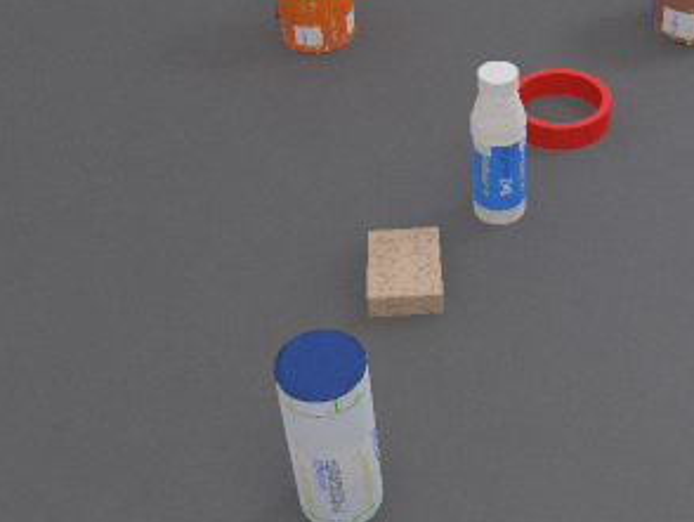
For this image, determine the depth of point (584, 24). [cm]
109.5 cm

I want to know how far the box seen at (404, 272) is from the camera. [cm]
83.8 cm

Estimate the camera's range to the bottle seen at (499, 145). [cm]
83.9 cm

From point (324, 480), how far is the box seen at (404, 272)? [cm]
21.4 cm

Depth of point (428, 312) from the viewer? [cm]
83.3 cm

